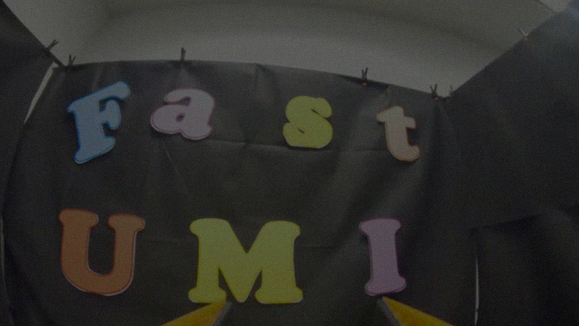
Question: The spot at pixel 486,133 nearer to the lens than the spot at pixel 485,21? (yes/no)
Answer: Yes.

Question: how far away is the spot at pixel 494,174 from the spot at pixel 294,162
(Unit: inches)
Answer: 30.0

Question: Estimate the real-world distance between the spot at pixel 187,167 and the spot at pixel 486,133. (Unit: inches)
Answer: 44.9

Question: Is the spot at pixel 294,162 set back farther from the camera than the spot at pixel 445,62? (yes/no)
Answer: No.

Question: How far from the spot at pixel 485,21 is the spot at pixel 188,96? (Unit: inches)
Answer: 94.3

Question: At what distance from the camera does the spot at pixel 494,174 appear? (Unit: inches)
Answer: 34.2

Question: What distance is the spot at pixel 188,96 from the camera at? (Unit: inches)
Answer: 40.8

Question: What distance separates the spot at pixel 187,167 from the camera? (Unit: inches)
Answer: 36.1

